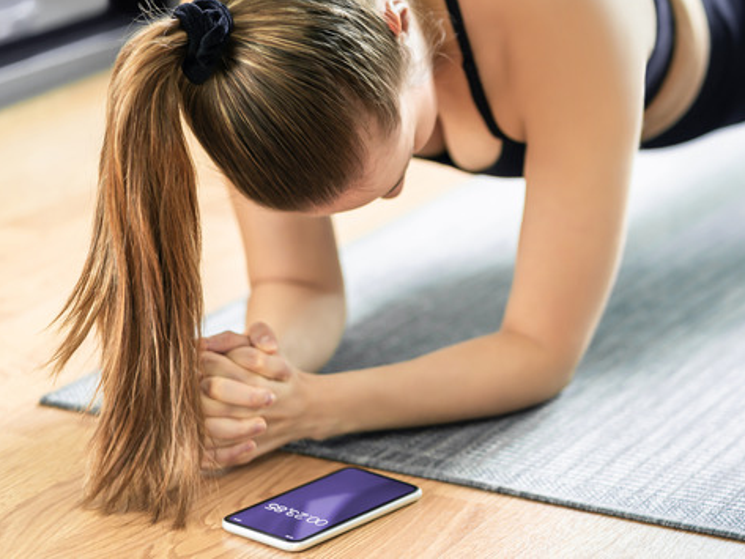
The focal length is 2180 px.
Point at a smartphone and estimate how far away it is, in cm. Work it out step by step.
Location: (322, 509)
Endpoints: (227, 531), (416, 487)
Size in pixels = √((416 − 227)² + (531 − 487)²) = 194 px
Real size ≈ 16.8 cm
Depth = focal length × real size ÷ size in pixels = 2180 × 16.8 ÷ 194 = 188.8 cm
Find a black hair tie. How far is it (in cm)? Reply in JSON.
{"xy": [203, 37], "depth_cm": 176.7}
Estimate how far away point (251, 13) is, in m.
1.79
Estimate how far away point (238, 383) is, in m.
1.90
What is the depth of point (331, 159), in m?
1.79
